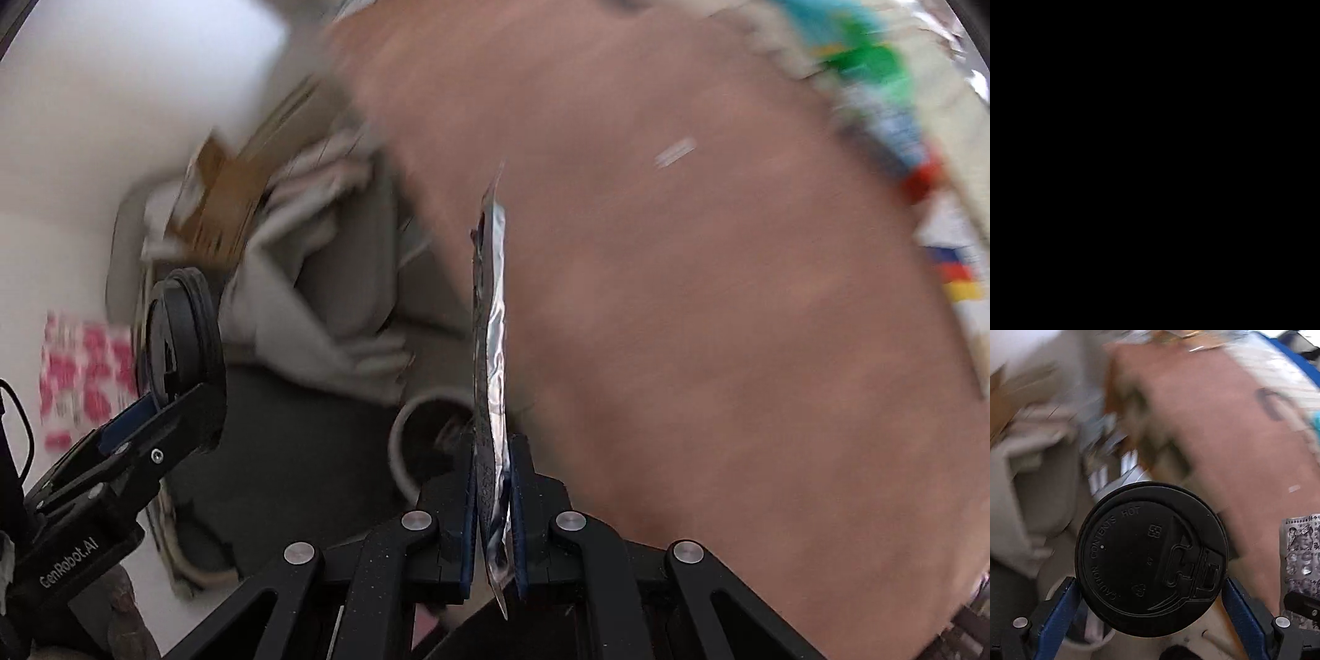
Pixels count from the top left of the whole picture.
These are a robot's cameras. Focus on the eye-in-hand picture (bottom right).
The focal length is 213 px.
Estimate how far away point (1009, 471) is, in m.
0.411
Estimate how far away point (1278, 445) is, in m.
0.371
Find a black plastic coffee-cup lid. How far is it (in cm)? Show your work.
Position in the image: (1150, 558)
Endpoints: (1074, 559), (1227, 559)
Size in the image = 1227 − 1074 = 153 px
Actual size ≈ 8.2 cm
Depth = focal length × actual size ÷ size in the image = 213 × 8.2 ÷ 153 = 11.4 cm
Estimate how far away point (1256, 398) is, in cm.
41.5
